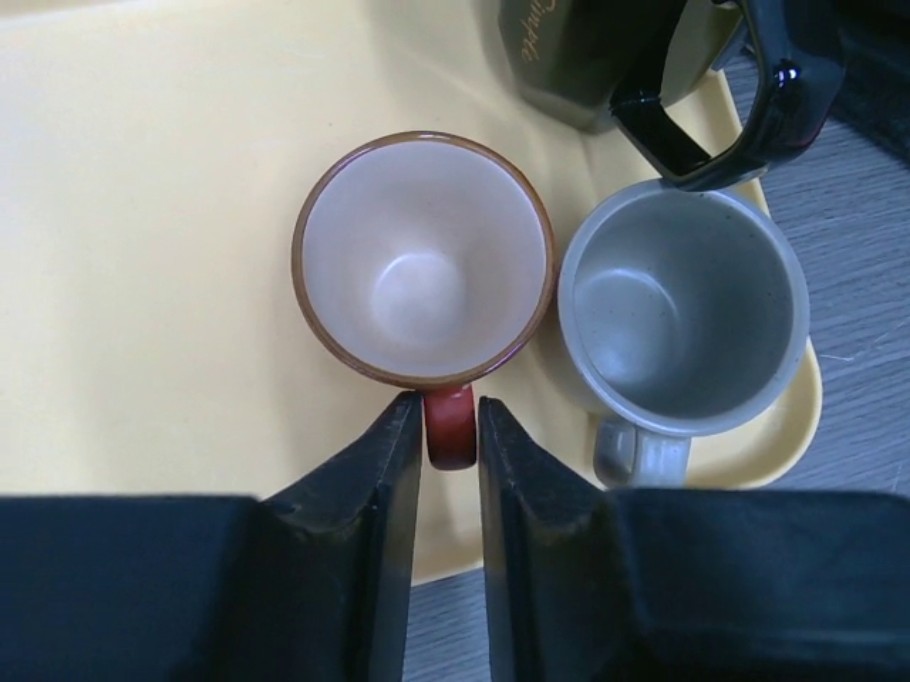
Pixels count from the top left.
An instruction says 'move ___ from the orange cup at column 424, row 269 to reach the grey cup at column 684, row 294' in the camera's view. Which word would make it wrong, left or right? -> left
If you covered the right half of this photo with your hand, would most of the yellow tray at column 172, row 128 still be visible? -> yes
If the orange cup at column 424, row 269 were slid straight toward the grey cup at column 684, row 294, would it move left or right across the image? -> right
